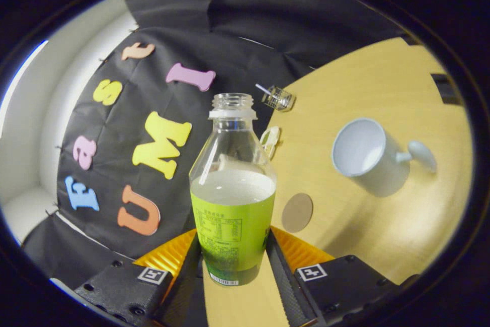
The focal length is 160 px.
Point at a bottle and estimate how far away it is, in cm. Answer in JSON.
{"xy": [233, 179], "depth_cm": 9.5}
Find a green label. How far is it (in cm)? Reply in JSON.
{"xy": [233, 226], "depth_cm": 9.5}
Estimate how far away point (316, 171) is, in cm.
34.4
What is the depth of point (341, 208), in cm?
22.6
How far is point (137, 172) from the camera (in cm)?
81.3
